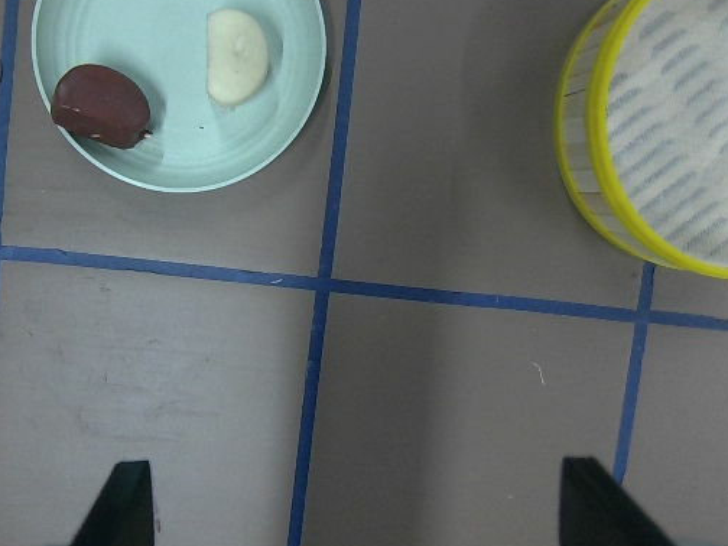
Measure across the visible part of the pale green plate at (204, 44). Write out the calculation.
Real span: about 19.9 cm
Edges: (32, 44), (325, 44)
Span in pixels = 325 - 32 = 293 px
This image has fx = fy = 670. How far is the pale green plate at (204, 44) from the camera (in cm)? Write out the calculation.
Distance = focal length * real span / span in pixels = 670 * 19.9 / 293 = 45.5 cm
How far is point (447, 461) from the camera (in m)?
0.504
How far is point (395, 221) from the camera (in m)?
0.491
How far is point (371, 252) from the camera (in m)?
0.491
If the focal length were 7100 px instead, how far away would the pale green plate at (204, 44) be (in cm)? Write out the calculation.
Distance = focal length * real span / span in pixels = 7100 * 19.9 / 293 = 482.2 cm
